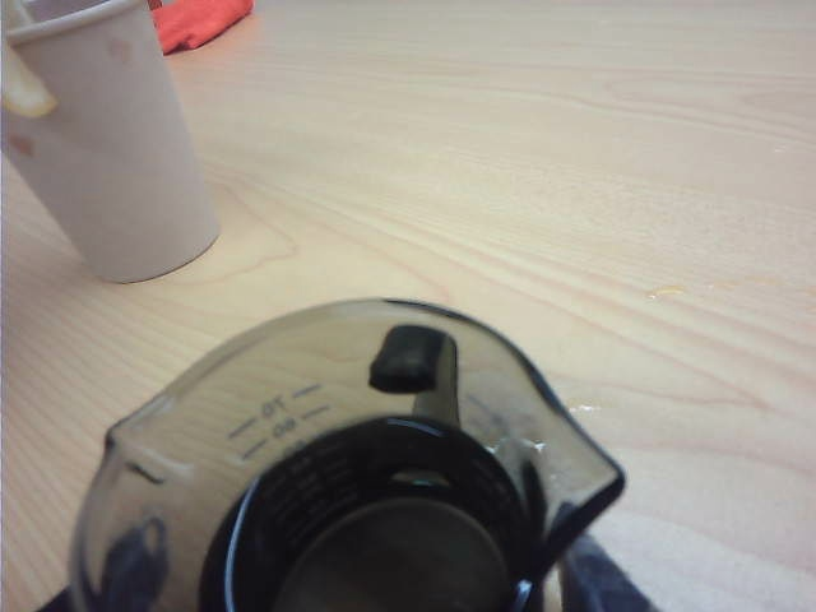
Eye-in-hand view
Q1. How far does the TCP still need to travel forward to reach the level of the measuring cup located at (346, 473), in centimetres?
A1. Around 3.7 centimetres

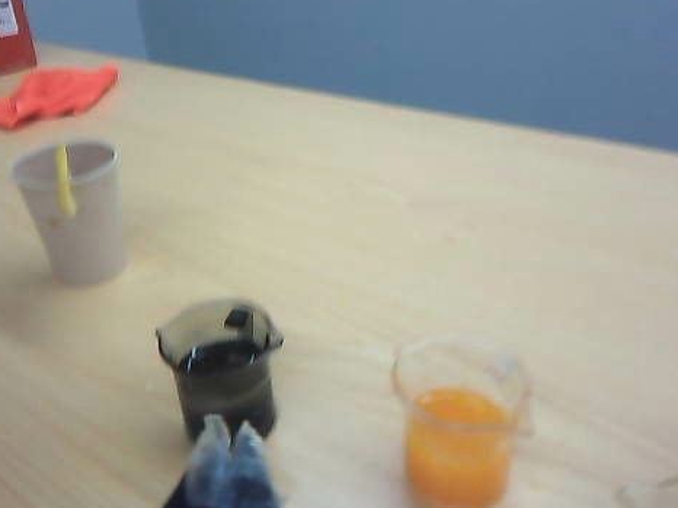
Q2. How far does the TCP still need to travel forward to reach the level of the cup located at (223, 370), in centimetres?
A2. Around 16.9 centimetres

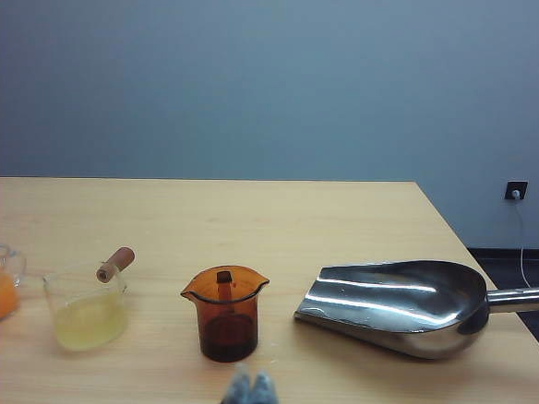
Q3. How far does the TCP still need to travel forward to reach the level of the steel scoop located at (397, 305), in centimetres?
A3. Around 22.7 centimetres

